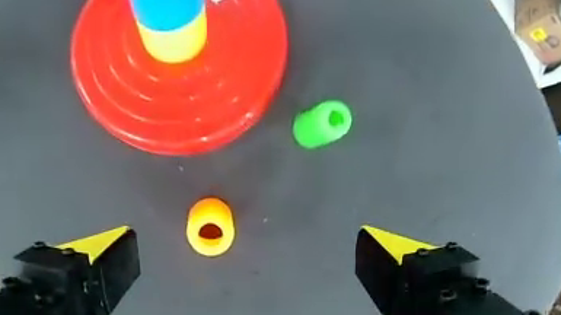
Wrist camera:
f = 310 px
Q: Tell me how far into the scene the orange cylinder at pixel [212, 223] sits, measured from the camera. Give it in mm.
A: 176 millimetres
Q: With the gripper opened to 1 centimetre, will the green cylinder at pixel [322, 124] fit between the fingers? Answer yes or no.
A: No
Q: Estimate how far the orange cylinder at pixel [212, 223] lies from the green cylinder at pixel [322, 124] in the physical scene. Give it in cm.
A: 9.0 centimetres
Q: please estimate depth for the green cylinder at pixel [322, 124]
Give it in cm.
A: 18.6 centimetres
